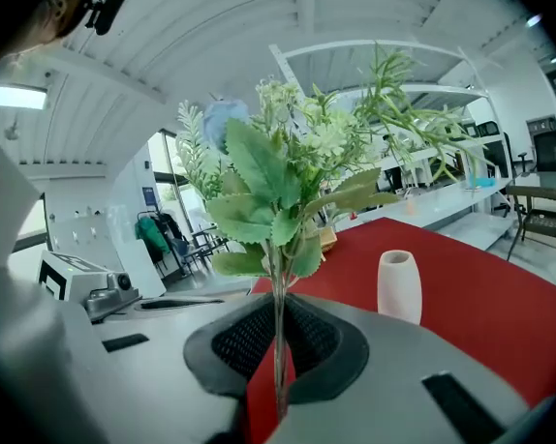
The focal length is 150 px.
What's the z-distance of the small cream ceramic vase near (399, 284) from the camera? 12.3 centimeters
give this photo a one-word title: bouquet
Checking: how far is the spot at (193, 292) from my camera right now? 186.0 centimeters
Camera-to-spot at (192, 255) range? 279.1 centimeters
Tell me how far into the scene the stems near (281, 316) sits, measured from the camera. 9.7 centimeters
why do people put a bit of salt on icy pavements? salt lowers the freezing point of water, so the ice melts and the ground gets less slippery.
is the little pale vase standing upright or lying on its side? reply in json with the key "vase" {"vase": "upright"}
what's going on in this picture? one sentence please a gripper's wide-angle camera shows a bunch of artificial-looking flowers and leaves held up close, with a small pale vase on a red surface and a bright room behind.
